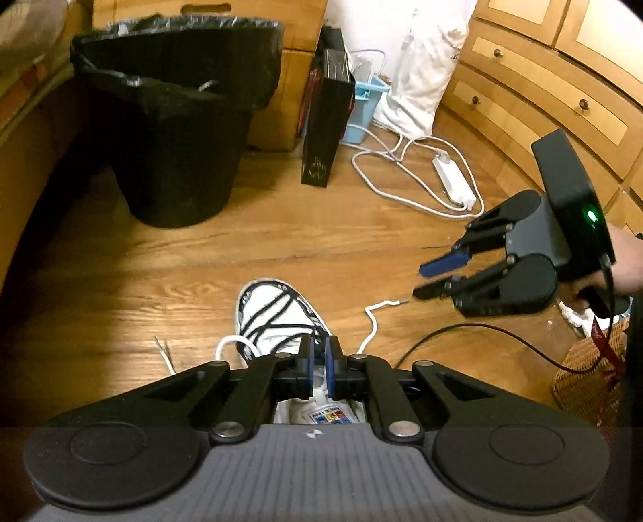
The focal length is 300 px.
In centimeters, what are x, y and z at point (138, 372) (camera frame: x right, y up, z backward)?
(-20.8, -12.1, -28.8)

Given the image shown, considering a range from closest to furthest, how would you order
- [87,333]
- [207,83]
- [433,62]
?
[207,83] < [87,333] < [433,62]

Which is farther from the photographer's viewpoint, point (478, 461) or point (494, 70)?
point (494, 70)

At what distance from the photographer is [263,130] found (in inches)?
23.55

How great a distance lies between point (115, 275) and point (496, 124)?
111.2 centimetres

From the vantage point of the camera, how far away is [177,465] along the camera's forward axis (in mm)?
42

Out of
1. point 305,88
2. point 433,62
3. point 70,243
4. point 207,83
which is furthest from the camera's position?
point 433,62

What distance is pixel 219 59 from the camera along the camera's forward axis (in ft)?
0.786

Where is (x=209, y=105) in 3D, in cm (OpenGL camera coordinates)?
(-11.7, 17.6, -27.3)

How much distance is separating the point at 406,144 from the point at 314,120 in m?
0.438

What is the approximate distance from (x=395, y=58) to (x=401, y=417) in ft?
3.429

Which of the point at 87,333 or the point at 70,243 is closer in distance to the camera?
the point at 87,333

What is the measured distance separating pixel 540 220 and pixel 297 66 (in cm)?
53.5

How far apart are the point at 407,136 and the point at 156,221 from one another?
77.9 centimetres

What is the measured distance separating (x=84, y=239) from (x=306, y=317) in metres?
0.387

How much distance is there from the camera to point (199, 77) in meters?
0.244

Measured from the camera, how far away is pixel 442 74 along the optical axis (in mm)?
716

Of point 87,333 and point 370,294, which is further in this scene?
point 370,294

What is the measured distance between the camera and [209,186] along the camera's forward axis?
0.412 meters

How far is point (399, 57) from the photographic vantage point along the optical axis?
77.2 cm

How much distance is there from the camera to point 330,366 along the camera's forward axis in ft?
0.362

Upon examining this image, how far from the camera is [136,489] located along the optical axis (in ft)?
0.109

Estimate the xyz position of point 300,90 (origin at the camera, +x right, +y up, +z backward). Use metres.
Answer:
(-0.035, 0.368, -0.543)
